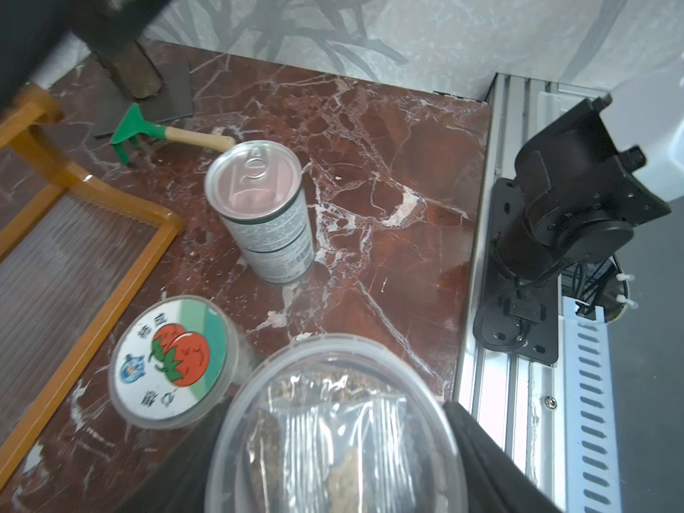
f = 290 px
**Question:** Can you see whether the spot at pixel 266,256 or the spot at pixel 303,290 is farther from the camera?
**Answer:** The spot at pixel 303,290.

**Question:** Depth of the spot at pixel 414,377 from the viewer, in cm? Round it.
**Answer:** ~8 centimetres.

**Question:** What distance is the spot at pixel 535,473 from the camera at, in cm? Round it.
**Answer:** ~24 centimetres.

